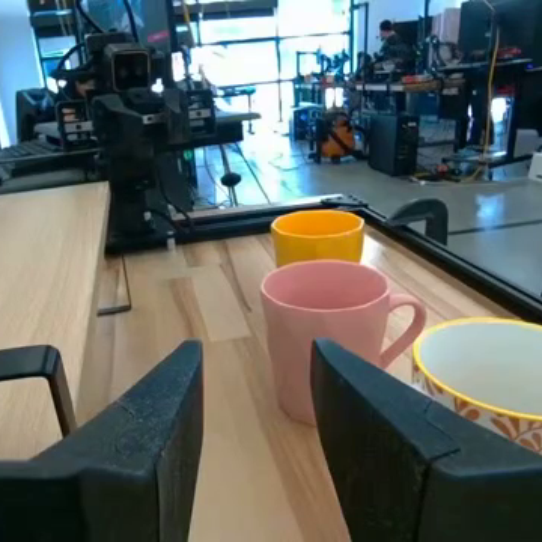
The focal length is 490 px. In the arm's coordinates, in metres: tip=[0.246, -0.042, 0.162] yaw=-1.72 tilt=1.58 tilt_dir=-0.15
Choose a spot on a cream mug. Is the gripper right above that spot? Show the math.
Cream mug: at (521, 399)
Spot straight below the gripper: (264, 470)
Offset right in the image ≈ 0.138 m
Offset up in the image ≈ 0.111 m
Image right, in the arm's axes = (cos(yaw), sin(yaw)) = (cos(-1.72), sin(-1.72)) = (-0.149, -0.989)
Image up, in the arm's axes = (-sin(yaw), cos(yaw)) = (0.989, -0.149)
Move = offset right × image right + offset up × image up = 0.138 × (-0.149, -0.989) + 0.111 × (0.989, -0.149) = (0.089, -0.153) m
Goal = tip + move = (0.246, -0.042) + (0.089, -0.153) = (0.335, -0.195) m
Distance to move = √(0.089² + (-0.153)²) = 0.177 m
Lined up (within 0.02 m)? 0.177 ≥ 0.02, so no
